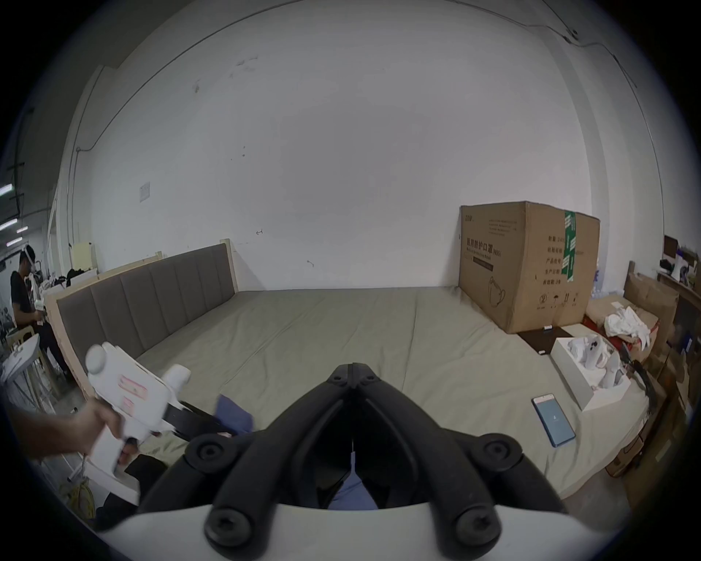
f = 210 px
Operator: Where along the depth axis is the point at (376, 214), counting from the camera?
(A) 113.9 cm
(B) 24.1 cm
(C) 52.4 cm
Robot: A
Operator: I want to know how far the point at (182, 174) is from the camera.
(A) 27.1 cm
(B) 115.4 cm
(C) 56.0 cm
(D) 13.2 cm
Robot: B
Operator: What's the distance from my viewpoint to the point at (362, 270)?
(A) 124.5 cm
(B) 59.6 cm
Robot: A
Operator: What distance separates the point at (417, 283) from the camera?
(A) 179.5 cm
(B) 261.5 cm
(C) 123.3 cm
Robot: C
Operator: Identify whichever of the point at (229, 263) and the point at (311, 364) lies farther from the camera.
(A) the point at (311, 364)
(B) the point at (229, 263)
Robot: B
